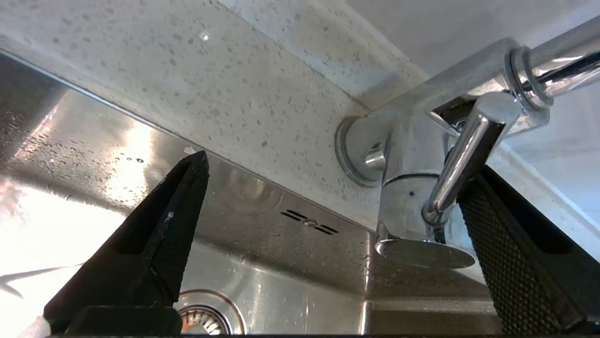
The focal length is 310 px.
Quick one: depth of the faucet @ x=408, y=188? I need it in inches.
Approx. 5.9 inches.
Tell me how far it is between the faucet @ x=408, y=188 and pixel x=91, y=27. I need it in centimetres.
Approx. 18.2 centimetres.
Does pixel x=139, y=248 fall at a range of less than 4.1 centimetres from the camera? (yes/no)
No.
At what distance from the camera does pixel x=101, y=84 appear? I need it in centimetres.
Approx. 15.3 centimetres.
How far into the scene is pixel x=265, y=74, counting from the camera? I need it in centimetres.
Approx. 21.0 centimetres.
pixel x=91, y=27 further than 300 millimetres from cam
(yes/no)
No.
